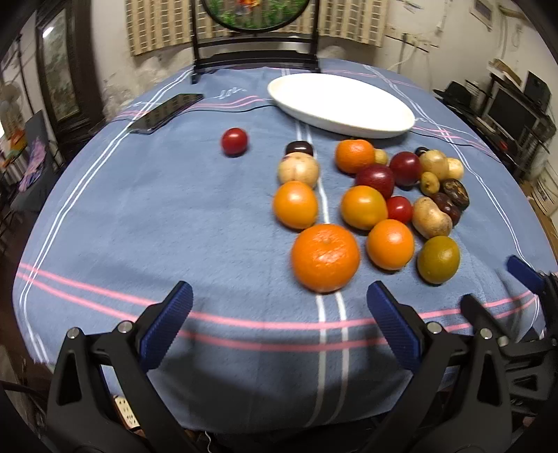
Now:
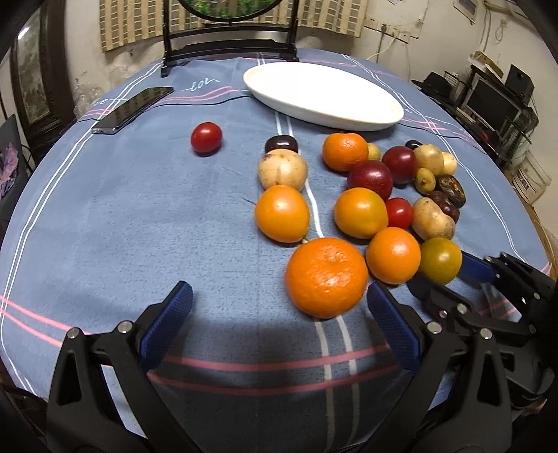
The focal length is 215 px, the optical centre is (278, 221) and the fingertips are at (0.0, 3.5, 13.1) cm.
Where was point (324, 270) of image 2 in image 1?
[317, 249]
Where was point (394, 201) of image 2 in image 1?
[395, 199]
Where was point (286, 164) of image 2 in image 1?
[301, 164]
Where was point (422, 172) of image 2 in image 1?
[426, 175]
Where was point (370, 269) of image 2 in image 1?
[369, 256]
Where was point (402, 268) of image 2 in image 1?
[397, 255]
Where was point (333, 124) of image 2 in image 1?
[348, 132]
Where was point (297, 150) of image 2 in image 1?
[313, 154]
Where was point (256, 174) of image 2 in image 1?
[276, 173]
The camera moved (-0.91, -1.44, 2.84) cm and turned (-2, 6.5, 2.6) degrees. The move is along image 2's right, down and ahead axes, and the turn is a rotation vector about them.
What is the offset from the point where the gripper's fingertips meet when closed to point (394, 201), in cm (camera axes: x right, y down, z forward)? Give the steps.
Same point in image 1: (395, 199)
Lens distortion: too large to triangulate
Estimated depth ≈ 15.4 cm
Right of the camera ≈ 9.3 cm
Down from the camera ≈ -1.6 cm
From the fingertips = (right, down, depth) - fingertips = (9.3, -1.6, 15.4) - (0.0, 3.5, 13.1) = (9.3, -5.1, 2.3) cm
Is that point where the fingertips would close? no
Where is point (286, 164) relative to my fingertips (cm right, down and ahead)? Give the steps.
Same point in image 1: (301, 164)
Lens distortion: small
Corrected for the turn = (301, 164) rotated by (2, -6.5, -2.6) degrees = (274, 156)
Parallax in x = 274 - 286 = -12 px
Pixels from centre = 274 - 278 = -4 px
Depth = (focal length · move right - pixels from centre · move ahead) / parallax = (215 · (-0.91) - (-4) · 2.84) / (-12) = (-195.65 - (-11.36)) / (-12) = -184.29 / (-12) = 15.4 cm
Right of the camera = (x - centre x) · depth / focal length = (286 - 278) · 15.4 / 215 = 0.6 cm
Down from the camera = (y - centre y) · depth / focal length = (164 - 221) · 15.4 / 215 = -4.1 cm
From the fingertips = (right, down, depth) - fingertips = (0.6, -4.1, 15.4) - (0.0, 3.5, 13.1) = (0.6, -7.6, 2.3) cm
Is that point where the fingertips would close? no
